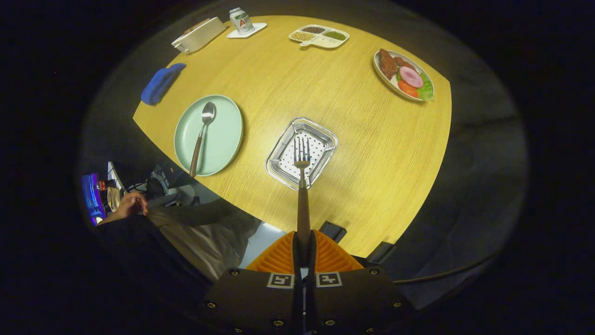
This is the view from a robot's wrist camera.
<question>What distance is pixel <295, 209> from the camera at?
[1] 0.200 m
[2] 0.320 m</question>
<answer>[2] 0.320 m</answer>
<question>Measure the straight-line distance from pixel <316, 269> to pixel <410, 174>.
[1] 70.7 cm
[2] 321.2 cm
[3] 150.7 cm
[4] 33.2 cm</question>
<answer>[4] 33.2 cm</answer>
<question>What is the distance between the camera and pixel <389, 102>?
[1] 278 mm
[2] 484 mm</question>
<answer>[1] 278 mm</answer>
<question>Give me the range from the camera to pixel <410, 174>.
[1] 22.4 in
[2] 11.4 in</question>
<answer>[2] 11.4 in</answer>
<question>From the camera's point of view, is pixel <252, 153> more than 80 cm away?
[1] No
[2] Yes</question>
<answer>[1] No</answer>
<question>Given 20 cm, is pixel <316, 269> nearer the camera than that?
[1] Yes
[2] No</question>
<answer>[1] Yes</answer>
